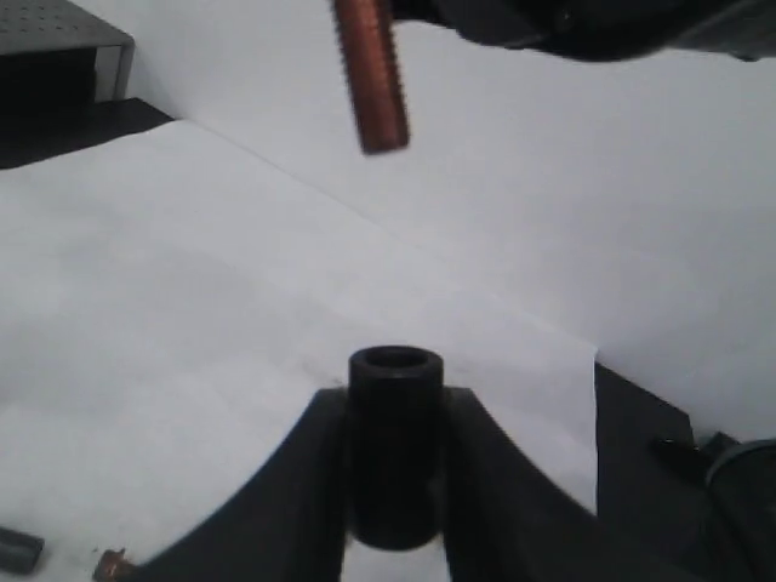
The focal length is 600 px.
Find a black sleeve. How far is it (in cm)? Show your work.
Pixel: (393, 443)
Edge pixels: (395, 346), (395, 551)
Apparent size = 551 − 346 = 205 px
Actual size ≈ 3.6 cm
Depth = focal length × actual size / apparent size = 600 × 3.6 / 205 = 10.5 cm
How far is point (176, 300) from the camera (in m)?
0.477
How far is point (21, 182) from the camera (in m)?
0.513
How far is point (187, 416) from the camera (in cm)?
39.6
